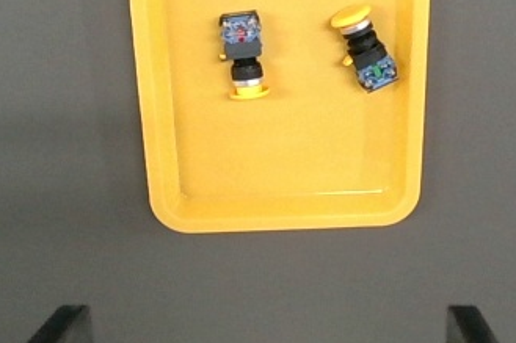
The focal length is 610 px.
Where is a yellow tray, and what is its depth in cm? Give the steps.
Location: (319, 154)
Endpoints: (135, 54), (425, 50)
Size in pixels = √((425 − 135)² + (54 − 50)²) = 290 px
True size ≈ 26.6 cm
Depth = focal length × true size / size in pixels = 610 × 26.6 / 290 = 56.0 cm
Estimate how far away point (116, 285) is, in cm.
65.1
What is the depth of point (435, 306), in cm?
67.8
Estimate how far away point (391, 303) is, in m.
0.674
